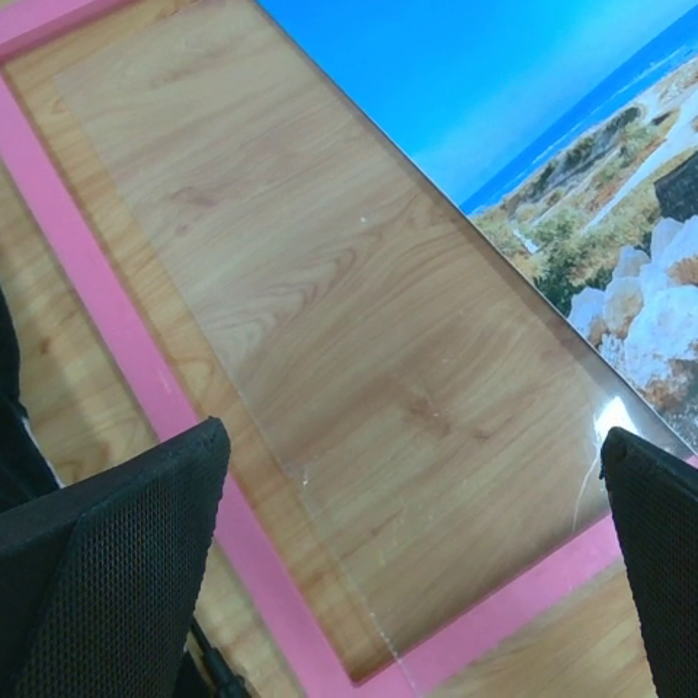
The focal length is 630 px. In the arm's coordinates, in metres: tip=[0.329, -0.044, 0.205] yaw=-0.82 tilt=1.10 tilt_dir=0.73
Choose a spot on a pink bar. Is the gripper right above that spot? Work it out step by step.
Pink bar: at (19, 28)
Spot straight below the gripper: (401, 471)
Offset right in the image ≈ -0.226 m
Offset up in the image ≈ 0.247 m
Image right, in the arm's axes = (cos(yaw), sin(yaw)) = (cos(-0.82), sin(-0.82)) = (0.682, -0.731)
Image up, in the arm's axes = (-sin(yaw), cos(yaw)) = (0.731, 0.682)
Move = offset right × image right + offset up × image up = -0.226 × (0.682, -0.731) + 0.247 × (0.731, 0.682) = (0.026, 0.334) m
Target = tip + move = (0.329, -0.044) + (0.026, 0.334) = (0.355, 0.290) m
Length of the move = √(0.026² + 0.334²) = 0.335 m
Lined up (within 0.02 m)? 0.335 ≥ 0.02, so no
